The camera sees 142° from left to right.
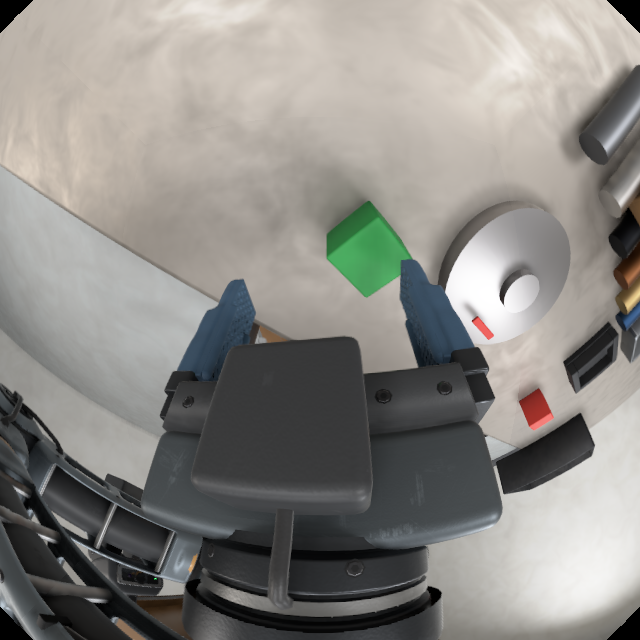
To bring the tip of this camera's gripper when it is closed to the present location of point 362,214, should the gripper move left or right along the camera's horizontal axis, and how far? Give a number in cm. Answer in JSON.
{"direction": "right", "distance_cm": 2.8}

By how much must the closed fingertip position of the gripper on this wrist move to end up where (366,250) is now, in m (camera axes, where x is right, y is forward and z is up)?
(0.028, 0.006, 0.025)

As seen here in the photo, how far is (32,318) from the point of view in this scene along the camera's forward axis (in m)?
1.432

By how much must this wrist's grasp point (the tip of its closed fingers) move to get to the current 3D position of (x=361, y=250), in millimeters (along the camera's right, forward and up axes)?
(25, 6, 25)

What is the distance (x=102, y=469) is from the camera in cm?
195.9

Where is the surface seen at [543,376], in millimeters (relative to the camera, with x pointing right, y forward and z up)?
(401, 334, -101)

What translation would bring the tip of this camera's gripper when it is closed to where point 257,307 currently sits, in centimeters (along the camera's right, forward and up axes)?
(-6.4, 9.6, -0.8)

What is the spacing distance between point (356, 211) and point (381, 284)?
0.059 meters

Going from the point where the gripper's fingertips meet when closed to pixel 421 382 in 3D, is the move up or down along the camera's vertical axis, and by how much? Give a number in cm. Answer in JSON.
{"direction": "down", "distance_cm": 3.8}

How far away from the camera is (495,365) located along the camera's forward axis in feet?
1.013

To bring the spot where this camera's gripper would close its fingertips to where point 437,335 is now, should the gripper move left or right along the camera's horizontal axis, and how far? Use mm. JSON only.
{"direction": "right", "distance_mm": 44}

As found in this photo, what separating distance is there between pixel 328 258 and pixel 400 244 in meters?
0.049

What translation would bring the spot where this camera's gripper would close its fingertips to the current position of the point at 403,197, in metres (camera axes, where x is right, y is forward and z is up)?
(0.063, 0.021, 0.075)

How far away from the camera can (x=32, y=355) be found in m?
1.888

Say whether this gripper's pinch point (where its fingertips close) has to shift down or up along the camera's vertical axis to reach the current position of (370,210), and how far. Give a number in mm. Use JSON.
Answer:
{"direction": "up", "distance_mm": 54}

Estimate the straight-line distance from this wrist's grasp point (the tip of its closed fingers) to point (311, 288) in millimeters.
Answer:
81

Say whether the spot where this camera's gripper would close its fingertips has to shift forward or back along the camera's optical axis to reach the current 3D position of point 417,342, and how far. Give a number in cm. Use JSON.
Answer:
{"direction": "back", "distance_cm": 3.6}

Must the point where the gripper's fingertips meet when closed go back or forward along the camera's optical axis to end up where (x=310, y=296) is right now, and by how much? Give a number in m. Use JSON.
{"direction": "forward", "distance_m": 0.086}

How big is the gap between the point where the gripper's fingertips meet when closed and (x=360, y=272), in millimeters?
33

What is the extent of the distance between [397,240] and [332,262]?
0.150ft
